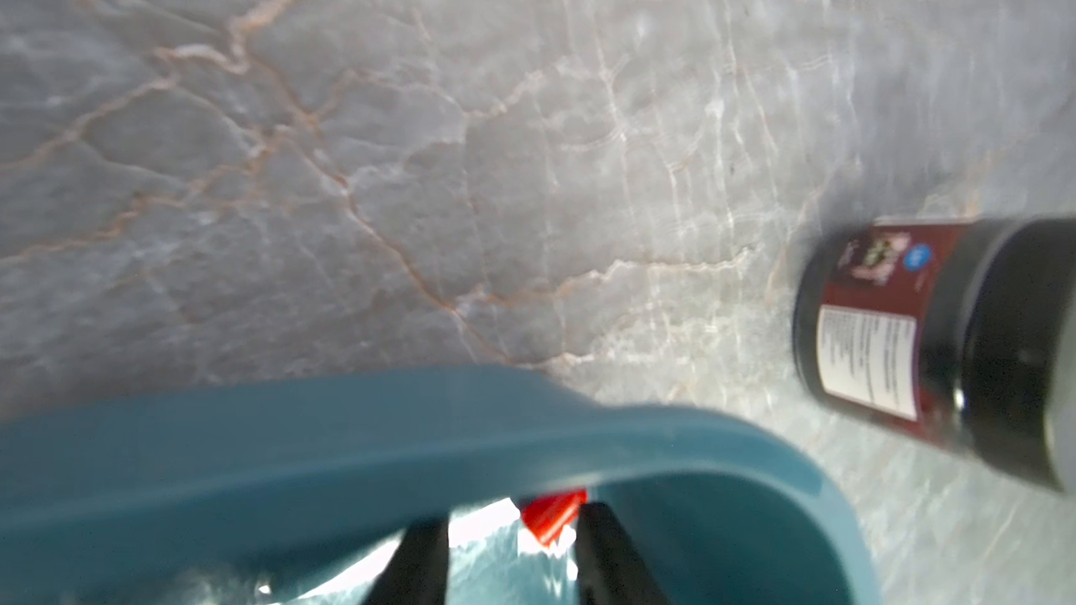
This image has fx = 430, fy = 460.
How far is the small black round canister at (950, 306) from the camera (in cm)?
11.5
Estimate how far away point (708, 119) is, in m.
0.128
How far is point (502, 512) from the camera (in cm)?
11.2
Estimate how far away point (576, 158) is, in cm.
11.3
